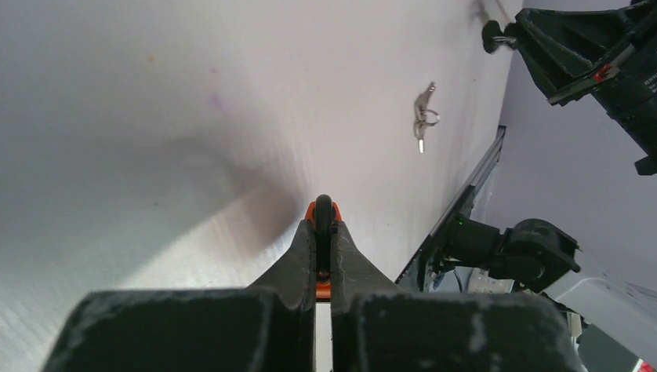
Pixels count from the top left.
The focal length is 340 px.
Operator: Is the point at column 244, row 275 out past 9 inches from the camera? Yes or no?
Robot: No.
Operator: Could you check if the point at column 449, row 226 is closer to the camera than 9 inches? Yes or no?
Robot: No.
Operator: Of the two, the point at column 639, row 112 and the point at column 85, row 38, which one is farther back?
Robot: point at column 639, row 112
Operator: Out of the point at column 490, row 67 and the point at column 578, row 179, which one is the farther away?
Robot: point at column 578, row 179
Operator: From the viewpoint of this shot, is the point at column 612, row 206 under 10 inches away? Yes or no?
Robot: No.
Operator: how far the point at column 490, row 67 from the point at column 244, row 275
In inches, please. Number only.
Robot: 17.6
